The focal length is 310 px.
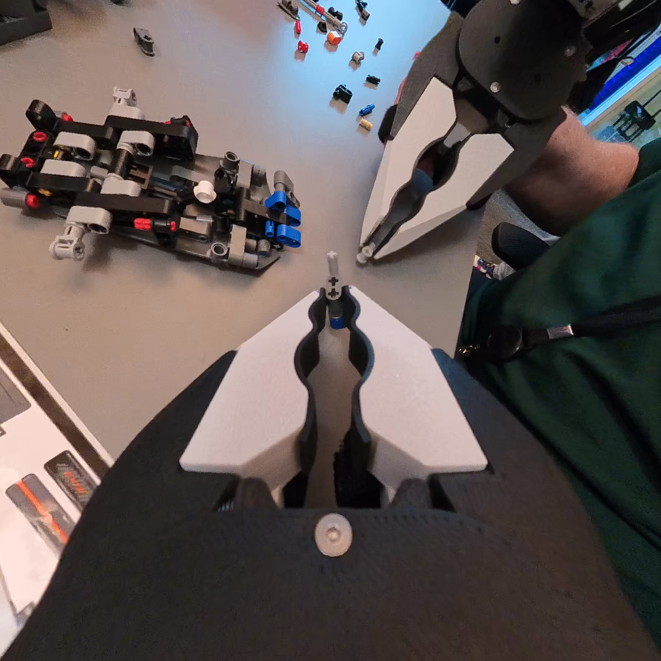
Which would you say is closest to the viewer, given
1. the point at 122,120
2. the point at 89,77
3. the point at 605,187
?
the point at 122,120

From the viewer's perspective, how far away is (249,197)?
172 millimetres

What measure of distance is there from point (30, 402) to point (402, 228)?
0.194 metres

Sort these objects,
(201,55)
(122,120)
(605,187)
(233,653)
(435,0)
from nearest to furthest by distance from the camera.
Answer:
(233,653) < (122,120) < (201,55) < (605,187) < (435,0)

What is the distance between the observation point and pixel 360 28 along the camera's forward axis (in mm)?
353

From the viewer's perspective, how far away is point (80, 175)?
135mm

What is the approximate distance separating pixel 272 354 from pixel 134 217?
3.87 inches

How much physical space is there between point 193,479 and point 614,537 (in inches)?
9.98

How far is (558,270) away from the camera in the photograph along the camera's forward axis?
0.260 m

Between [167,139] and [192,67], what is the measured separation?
0.108 metres

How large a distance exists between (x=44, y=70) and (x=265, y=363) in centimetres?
21.1

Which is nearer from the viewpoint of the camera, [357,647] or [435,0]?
[357,647]

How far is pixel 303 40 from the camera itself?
28.8cm

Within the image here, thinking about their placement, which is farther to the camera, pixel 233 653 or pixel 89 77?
pixel 89 77

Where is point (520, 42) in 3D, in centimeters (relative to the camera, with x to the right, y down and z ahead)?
(10.5, -15.9, 16.3)

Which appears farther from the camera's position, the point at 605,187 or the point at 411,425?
the point at 605,187

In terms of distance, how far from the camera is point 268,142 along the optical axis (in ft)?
0.712

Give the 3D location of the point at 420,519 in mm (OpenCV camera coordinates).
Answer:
(15, 31, 52)

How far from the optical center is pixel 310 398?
79 mm

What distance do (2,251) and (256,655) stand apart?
0.168 metres

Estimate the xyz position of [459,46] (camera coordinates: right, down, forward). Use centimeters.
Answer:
(7.1, -15.7, 16.5)

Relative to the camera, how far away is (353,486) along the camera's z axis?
0.154 m

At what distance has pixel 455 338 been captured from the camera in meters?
0.232
